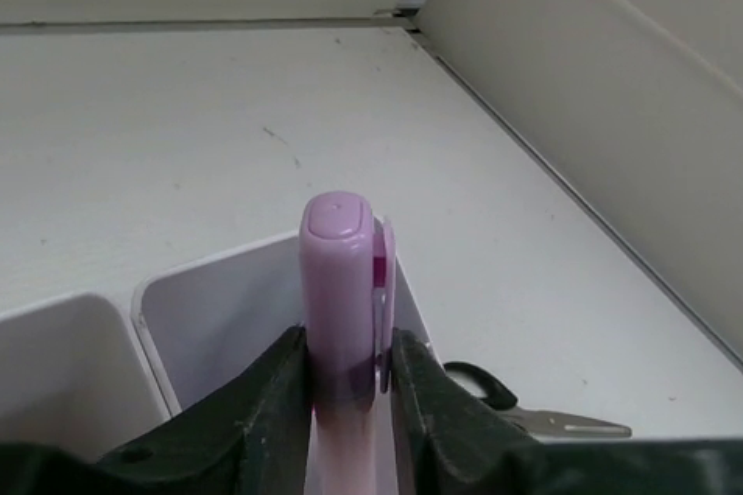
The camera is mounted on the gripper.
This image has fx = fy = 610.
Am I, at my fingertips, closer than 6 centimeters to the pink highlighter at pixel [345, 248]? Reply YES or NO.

YES

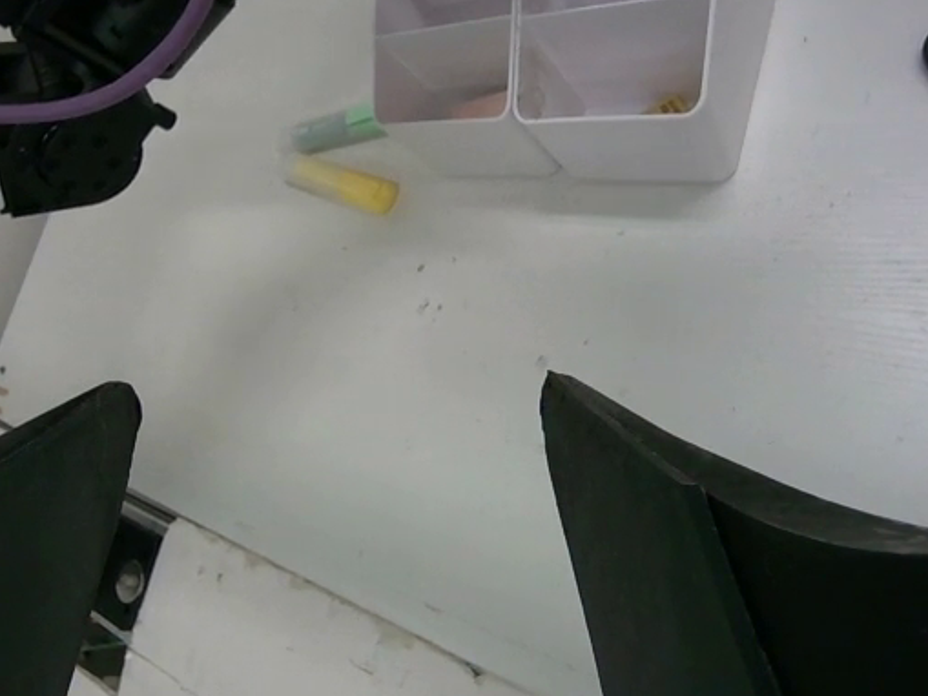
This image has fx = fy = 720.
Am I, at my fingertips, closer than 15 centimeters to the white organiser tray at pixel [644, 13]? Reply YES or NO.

NO

